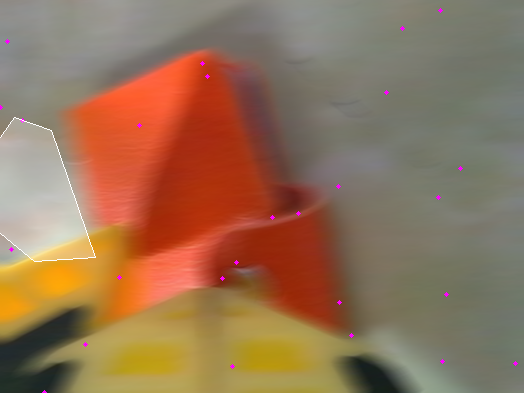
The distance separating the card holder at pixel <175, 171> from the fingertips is 3.3 cm.
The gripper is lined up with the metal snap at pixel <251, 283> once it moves 0.9 cm to the right and 0.5 cm up.
